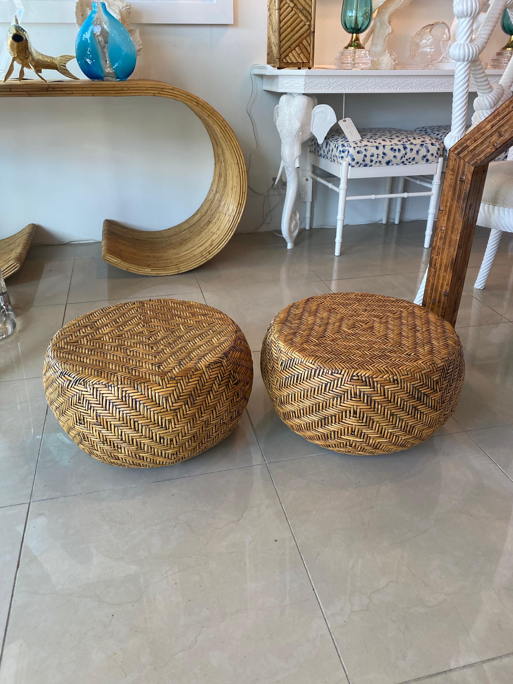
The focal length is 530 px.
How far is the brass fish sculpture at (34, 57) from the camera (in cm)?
214.5
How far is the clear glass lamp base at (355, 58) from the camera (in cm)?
254.1
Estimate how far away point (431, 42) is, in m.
2.721
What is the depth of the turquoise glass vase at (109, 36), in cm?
207.4
